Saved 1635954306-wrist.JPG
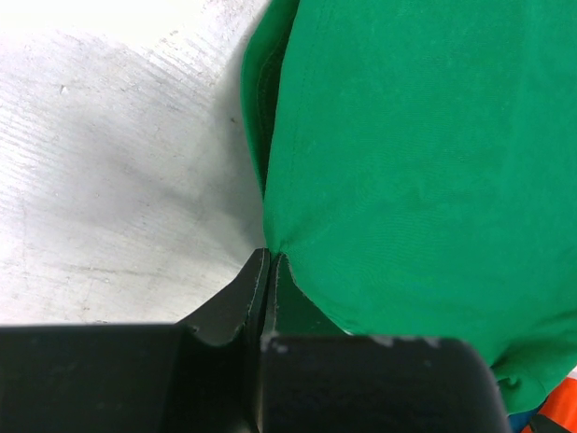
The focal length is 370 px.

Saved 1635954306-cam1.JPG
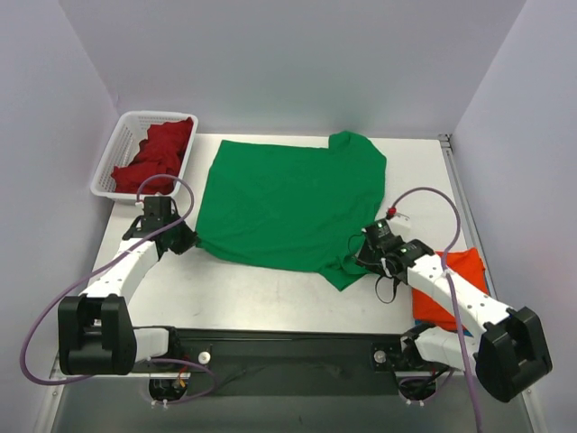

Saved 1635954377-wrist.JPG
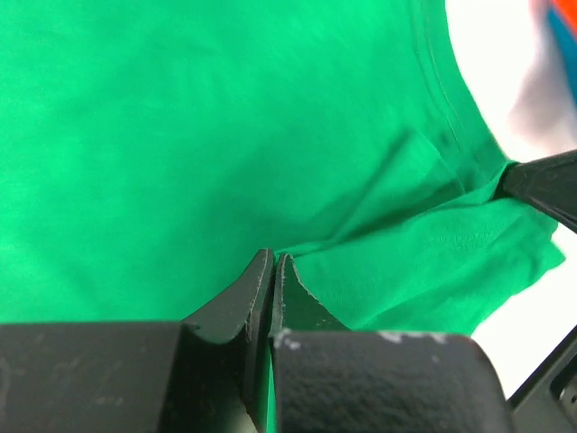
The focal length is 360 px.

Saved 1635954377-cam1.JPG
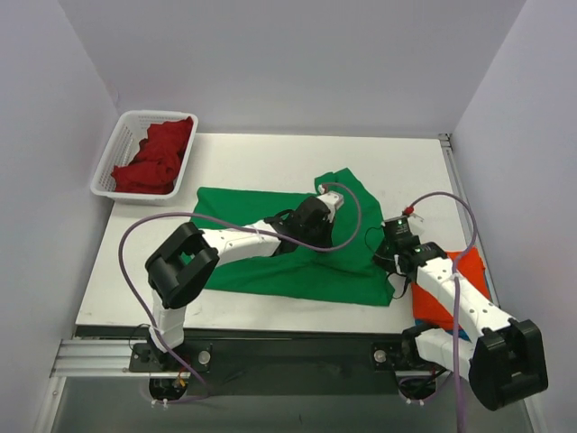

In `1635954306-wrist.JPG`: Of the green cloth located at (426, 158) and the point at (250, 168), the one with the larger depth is the green cloth located at (426, 158).
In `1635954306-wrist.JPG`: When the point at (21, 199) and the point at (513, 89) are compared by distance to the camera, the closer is the point at (21, 199).
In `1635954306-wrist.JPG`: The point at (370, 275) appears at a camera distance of 29.8 centimetres.
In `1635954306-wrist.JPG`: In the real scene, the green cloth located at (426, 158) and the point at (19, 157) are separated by 24.6 centimetres, point to point.
